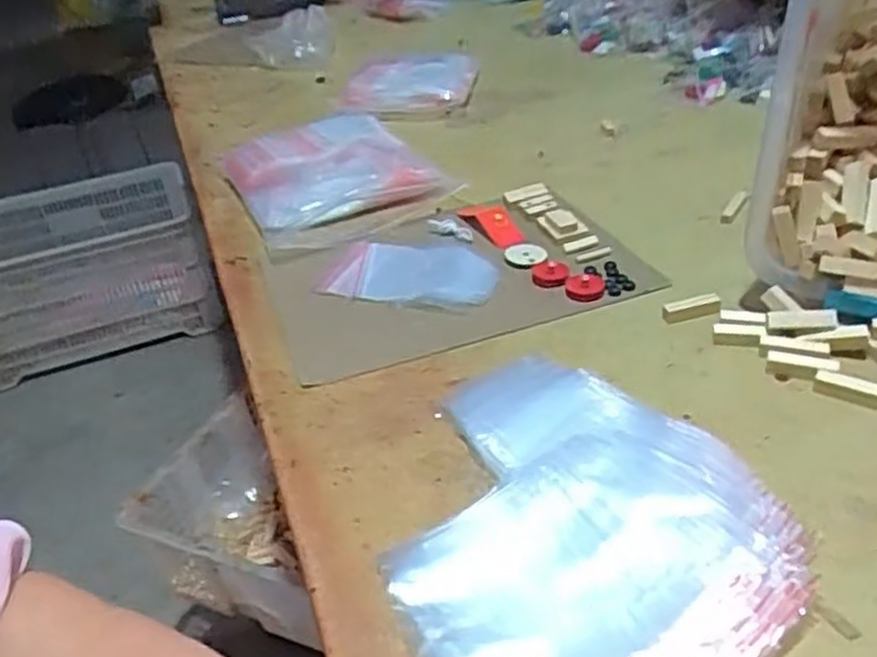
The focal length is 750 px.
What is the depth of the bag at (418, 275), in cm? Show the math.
Opposite edges: (323, 278), (499, 278)
True span ~ 14.1 cm
Span in pixels = 499 - 323 = 176 px
Distance from the camera = focal length * true span / span in pixels = 750 * 14.1 / 176 = 60.1 cm
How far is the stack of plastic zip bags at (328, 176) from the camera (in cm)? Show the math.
Opposite edges: (264, 243), (461, 182)
True span ~ 20.8 cm
Span in pixels = sqrt((461 - 264)**2 + (243 - 182)**2) = 206 px
Distance from the camera = focal length * true span / span in pixels = 750 * 20.8 / 206 = 75.7 cm
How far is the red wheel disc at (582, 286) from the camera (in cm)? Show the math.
Opposite edges: (564, 287), (605, 287)
True span ~ 3.1 cm
Span in pixels = 605 - 564 = 41 px
Distance from the camera = focal length * true span / span in pixels = 750 * 3.1 / 41 = 56.7 cm
